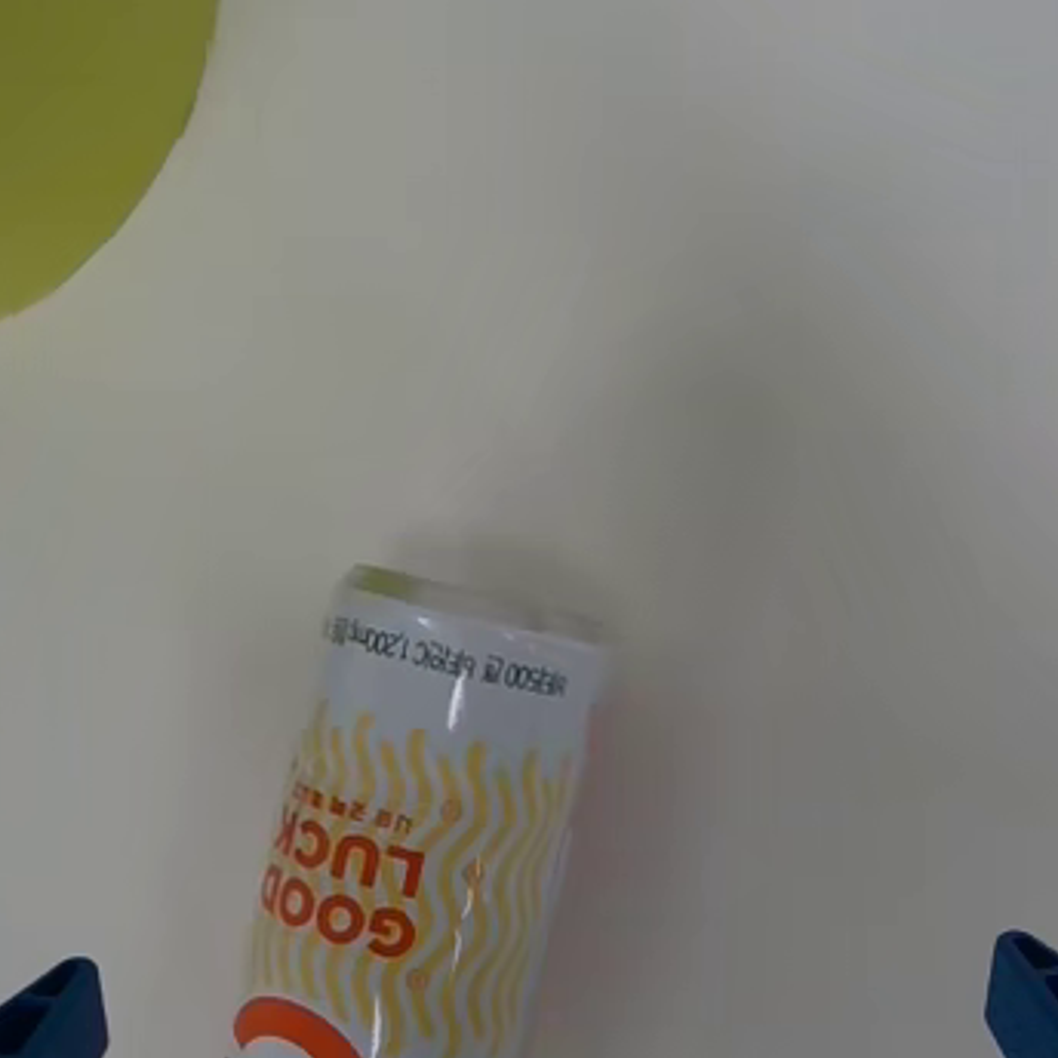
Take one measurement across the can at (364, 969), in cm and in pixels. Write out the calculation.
True size ≈ 5.0 cm
Edge pixels: (251, 943), (530, 1007)
Size in pixels = √((530 - 251)² + (1007 - 943)²) = 286 px
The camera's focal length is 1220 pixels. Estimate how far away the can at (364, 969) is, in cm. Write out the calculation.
Depth = focal length · true size / size in pixels = 1220 · 5.0 / 286 = 21.3 cm
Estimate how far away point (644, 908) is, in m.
0.236
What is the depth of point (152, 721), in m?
0.275
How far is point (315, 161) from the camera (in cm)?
27.2
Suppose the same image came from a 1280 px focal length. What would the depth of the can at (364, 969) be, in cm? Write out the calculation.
Depth = focal length · true size / size in pixels = 1280 · 5.0 / 286 = 22.4 cm
